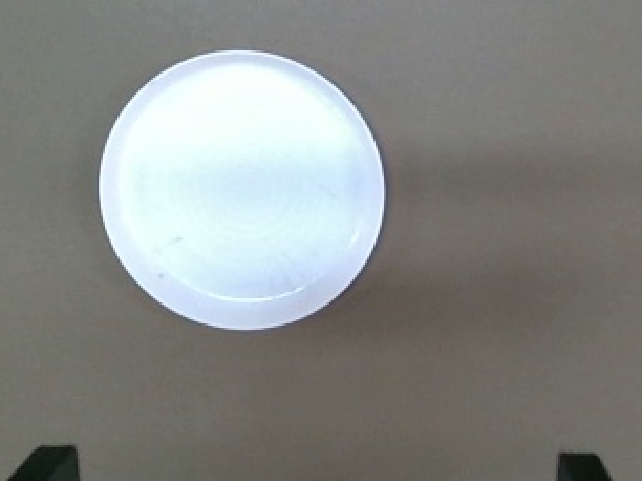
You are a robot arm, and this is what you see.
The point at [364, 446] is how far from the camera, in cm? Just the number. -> 58.8
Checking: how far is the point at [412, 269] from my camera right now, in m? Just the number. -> 0.555
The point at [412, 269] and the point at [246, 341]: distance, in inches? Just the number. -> 4.9
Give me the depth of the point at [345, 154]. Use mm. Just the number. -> 528
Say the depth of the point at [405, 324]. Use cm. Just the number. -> 56.5
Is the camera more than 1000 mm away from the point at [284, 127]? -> No
